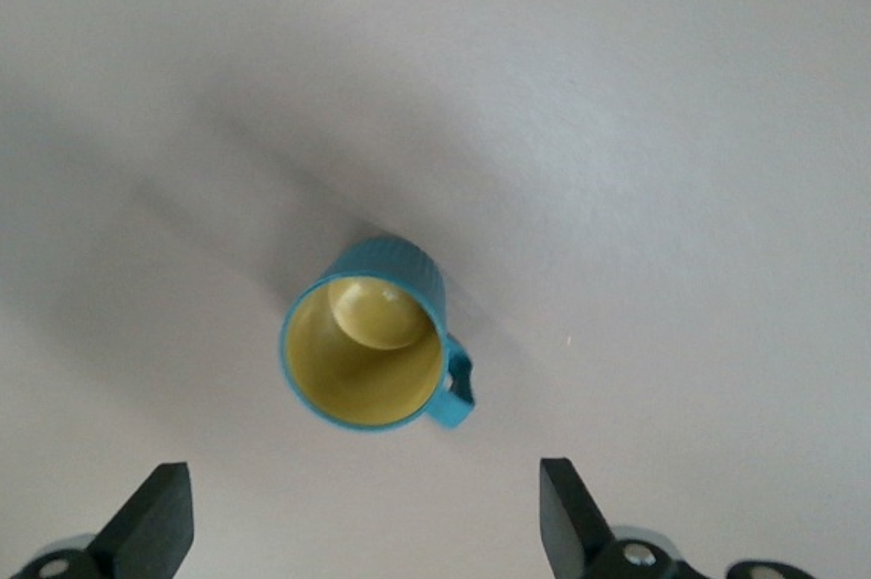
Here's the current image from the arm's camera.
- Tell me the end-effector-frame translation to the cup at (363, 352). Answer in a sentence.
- The hand-frame displacement from the fingertips to the cup at (363, 352) is 12 mm to the left, 22 mm down and 192 mm forward.
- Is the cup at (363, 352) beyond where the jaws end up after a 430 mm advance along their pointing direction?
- No.
